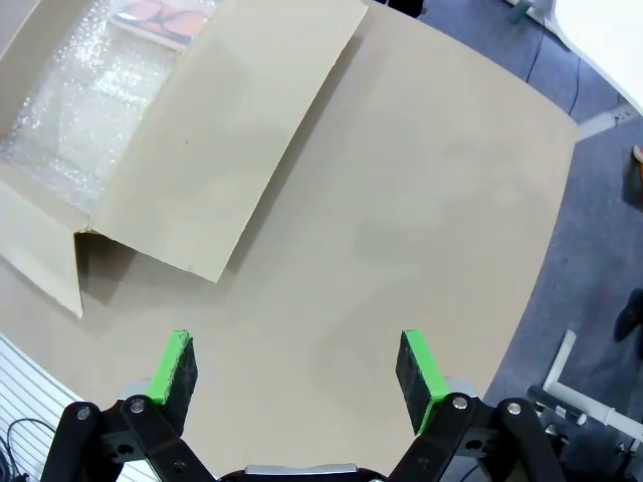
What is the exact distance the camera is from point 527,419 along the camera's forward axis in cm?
8.1

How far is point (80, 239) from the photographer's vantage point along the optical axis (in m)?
0.352

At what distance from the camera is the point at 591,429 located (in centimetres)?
129.0

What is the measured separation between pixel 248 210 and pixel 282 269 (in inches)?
2.85

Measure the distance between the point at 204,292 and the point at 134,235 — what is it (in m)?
0.105

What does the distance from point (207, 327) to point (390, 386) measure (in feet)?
0.667

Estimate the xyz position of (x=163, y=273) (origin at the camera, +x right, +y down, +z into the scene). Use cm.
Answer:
(-16.7, 2.7, 35.7)

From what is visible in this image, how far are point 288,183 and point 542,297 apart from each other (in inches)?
52.53

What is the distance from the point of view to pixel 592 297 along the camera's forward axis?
1.302 metres

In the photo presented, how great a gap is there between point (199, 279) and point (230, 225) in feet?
0.254

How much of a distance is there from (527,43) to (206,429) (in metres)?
1.878

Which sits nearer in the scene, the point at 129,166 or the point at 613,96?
the point at 129,166

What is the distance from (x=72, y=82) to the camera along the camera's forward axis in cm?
34.6

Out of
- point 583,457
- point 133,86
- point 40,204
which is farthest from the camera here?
point 583,457

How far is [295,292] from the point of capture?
364 millimetres

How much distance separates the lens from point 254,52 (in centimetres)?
29.5

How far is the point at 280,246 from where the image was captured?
14.33 inches

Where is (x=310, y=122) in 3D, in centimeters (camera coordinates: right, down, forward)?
(-1.2, -13.3, 36.9)

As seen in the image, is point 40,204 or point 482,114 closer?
point 40,204

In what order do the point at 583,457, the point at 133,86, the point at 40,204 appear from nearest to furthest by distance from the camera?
the point at 40,204, the point at 133,86, the point at 583,457

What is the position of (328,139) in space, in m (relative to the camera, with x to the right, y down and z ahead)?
(0.006, -0.114, 0.369)

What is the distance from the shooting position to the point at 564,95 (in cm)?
133.6

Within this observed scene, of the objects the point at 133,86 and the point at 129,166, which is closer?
the point at 129,166
